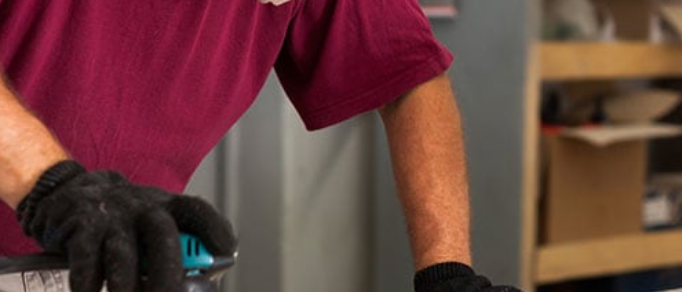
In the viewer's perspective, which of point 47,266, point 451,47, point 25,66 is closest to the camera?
point 47,266

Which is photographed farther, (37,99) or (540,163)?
(540,163)

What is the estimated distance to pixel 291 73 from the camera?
6.90 ft

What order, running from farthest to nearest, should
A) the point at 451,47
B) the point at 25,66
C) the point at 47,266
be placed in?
the point at 451,47 > the point at 25,66 > the point at 47,266

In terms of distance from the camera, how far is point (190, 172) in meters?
1.96

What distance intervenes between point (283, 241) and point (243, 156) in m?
0.33

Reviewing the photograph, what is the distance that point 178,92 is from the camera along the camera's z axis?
1872 mm

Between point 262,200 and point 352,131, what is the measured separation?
0.32m

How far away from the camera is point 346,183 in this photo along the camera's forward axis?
4.56 meters

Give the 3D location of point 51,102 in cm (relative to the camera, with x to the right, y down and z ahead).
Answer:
(-31, -5, 179)

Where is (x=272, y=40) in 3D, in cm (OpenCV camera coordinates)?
(-8, -13, 200)

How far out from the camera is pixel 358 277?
4.66 m

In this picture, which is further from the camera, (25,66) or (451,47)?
(451,47)

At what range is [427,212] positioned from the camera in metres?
1.97

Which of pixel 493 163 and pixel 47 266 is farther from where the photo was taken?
pixel 493 163

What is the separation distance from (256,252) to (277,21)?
2.47 meters

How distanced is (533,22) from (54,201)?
9.14ft

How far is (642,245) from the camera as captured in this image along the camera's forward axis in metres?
4.34

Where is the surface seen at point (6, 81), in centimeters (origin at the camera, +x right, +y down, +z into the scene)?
(-30, -6, 151)

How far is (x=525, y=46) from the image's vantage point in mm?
4025

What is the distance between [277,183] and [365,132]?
0.94ft

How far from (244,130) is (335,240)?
52 cm

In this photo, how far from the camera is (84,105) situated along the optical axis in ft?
5.91
